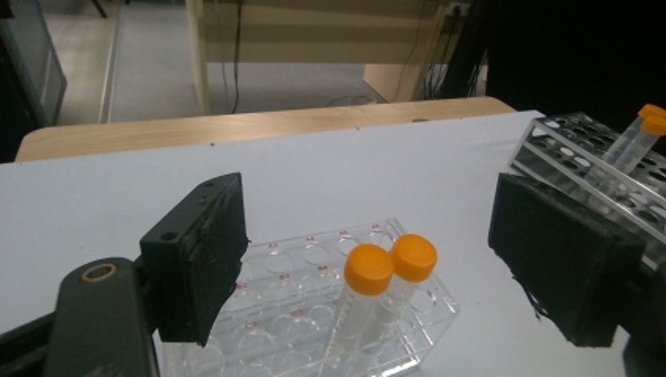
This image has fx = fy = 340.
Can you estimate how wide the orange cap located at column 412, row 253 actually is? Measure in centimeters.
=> 1.9cm
